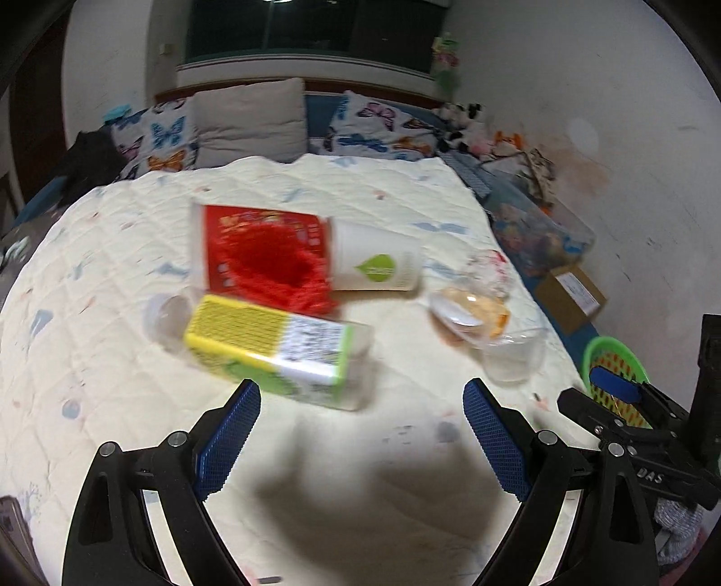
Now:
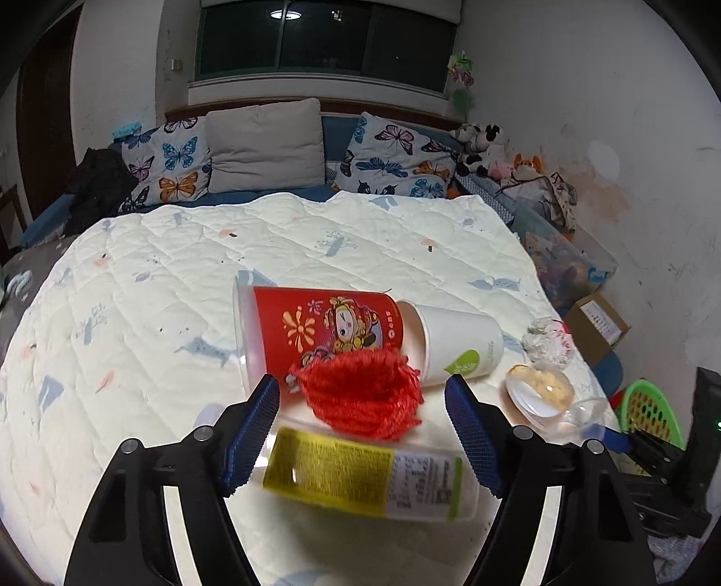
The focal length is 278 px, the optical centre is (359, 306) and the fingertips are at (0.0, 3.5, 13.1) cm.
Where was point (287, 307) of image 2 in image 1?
[225, 215]
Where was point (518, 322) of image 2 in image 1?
[459, 258]
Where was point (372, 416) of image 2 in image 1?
[282, 292]
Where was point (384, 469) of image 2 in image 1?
[277, 327]
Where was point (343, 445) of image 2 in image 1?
[249, 307]
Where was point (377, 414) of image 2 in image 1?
[286, 291]
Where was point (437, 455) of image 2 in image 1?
[330, 321]
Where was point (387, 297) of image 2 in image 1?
[314, 215]
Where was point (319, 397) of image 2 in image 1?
[233, 267]
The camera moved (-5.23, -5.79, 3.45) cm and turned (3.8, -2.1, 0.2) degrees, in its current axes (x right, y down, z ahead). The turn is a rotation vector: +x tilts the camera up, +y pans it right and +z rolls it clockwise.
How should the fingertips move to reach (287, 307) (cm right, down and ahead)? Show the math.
Match in image 1: (225, 215)
Lens distortion: too large to triangulate
Estimated depth ≈ 16.0 cm
Right of the camera ≈ -4.3 cm
Down from the camera ≈ 0.0 cm
Offset = (right, down, depth) − fingertips = (-4.3, 0.0, 16.0) − (0.0, 3.5, 13.1) = (-4.3, -3.5, 2.9) cm
Between the fingers? no
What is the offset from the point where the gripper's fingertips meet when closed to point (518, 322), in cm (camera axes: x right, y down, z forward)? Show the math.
Match in image 1: (459, 258)
Lens distortion: too large to triangulate
Estimated depth ≈ 29.1 cm
Right of the camera ≈ 18.9 cm
Down from the camera ≈ 1.9 cm
Offset = (right, down, depth) − fingertips = (18.9, 1.9, 29.1) − (0.0, 3.5, 13.1) = (18.9, -1.6, 16.0) cm
Between the fingers? no
